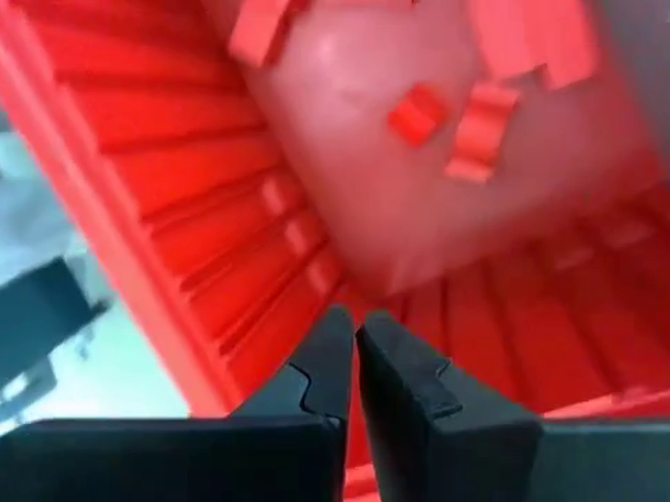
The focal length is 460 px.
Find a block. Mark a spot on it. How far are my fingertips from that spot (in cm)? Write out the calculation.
Where the fingertips would meet: pixel (361, 324), depth ≈ 10.9 cm
Block: pixel (419, 117), depth ≈ 25.4 cm
Forward = object depth − fingertip depth = 25.4 − 10.9 = 14.5 cm
Right of the fingertips ≈ 4.7 cm
Down from the fingertips ≈ -9.1 cm
Distance = √(forward² + right² + down²) = √(14.5² + 4.7² + (-9.1)²) = 17.8 cm
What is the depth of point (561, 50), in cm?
22.2
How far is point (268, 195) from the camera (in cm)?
25.8
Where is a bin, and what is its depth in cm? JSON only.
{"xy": [161, 141], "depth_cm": 19.4}
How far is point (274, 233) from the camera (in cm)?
24.9
